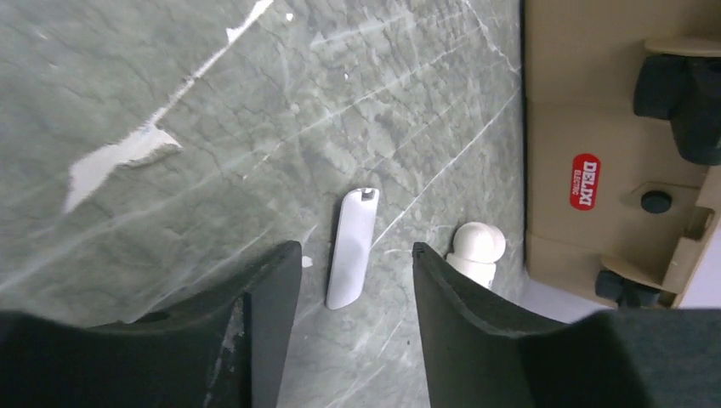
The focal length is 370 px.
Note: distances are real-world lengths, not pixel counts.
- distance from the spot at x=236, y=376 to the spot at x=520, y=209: 444 mm
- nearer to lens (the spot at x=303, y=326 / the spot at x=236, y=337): The spot at x=236, y=337
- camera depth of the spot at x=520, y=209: 463 mm
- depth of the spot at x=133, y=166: 99 mm
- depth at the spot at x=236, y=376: 80 mm
